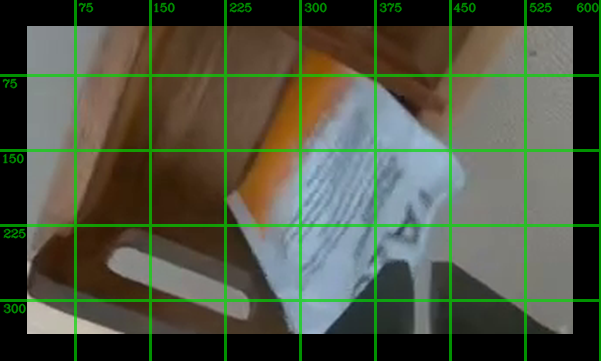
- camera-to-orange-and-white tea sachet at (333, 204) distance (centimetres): 14.2
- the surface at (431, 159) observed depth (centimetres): 11.6
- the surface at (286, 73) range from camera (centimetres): 17.3
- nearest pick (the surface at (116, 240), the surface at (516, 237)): surface at (116, 240)
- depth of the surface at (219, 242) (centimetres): 17.3
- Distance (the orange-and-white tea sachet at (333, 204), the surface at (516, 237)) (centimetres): 9.6
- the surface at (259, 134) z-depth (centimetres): 18.3
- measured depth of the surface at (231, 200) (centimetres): 18.9
